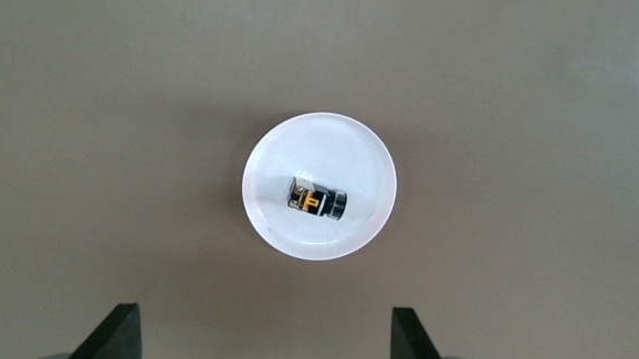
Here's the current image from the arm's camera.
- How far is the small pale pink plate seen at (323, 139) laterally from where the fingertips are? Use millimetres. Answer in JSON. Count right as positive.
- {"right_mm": 44}
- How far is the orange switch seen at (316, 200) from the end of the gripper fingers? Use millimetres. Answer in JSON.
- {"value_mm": 334}
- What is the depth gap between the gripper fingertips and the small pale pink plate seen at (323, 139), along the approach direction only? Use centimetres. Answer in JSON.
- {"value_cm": 35}
